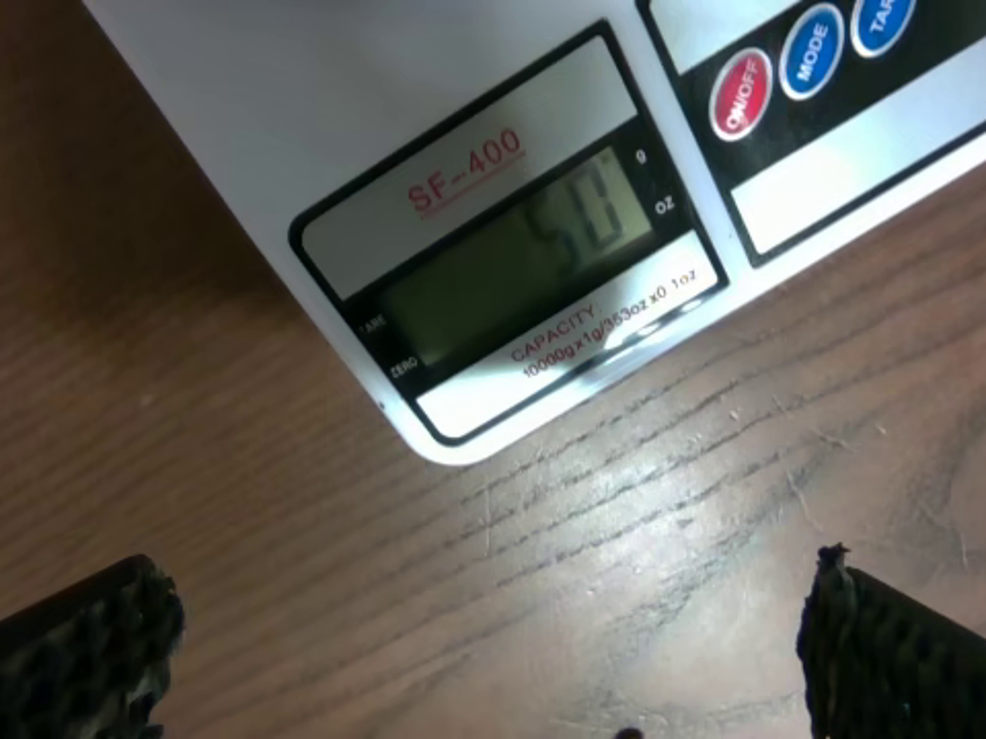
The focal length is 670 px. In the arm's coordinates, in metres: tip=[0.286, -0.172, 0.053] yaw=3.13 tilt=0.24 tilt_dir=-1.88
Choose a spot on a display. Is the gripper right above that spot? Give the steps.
Display: pixel (535, 253)
Where the gripper would land: (474, 474)
Error right in the picture ≈ 0.011 m
Error up in the picture ≈ 0.047 m
Picture right, in the arm's axes = (cos(yaw), sin(yaw)) = (cos(3.13), sin(3.13)) = (-1.000, 0.012)
Picture up, in the arm's axes = (-sin(yaw), cos(yaw)) = (-0.012, -1.000)
Move = error right × picture right + error up × picture up = 0.011 × (-1.000, 0.012) + 0.047 × (-0.012, -1.000) = (-0.012, -0.047) m
Goal = tip + move = (0.286, -0.172) + (-0.012, -0.047) = (0.274, -0.219) m
Distance to move = √((-0.012)² + (-0.047)²) = 0.049 m
Lined up (within 0.02 m)? 0.049 ≥ 0.02, so no
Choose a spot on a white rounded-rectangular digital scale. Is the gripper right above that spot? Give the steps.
White rounded-rectangular digital scale: pixel (528, 177)
Where the gripper would land: (474, 474)
Error right in the picture ≈ 0.009 m
Error up in the picture ≈ 0.061 m
Picture right, in the arm's axes = (cos(yaw), sin(yaw)) = (cos(3.13), sin(3.13)) = (-1.000, 0.012)
Picture up, in the arm's axes = (-sin(yaw), cos(yaw)) = (-0.012, -1.000)
Move = error right × picture right + error up × picture up = 0.009 × (-1.000, 0.012) + 0.061 × (-0.012, -1.000) = (-0.010, -0.061) m
Goal = tip + move = (0.286, -0.172) + (-0.010, -0.061) = (0.276, -0.233) m
Distance to move = √((-0.010)² + (-0.061)²) = 0.062 m
Lined up (within 0.02 m)? 0.062 ≥ 0.02, so no
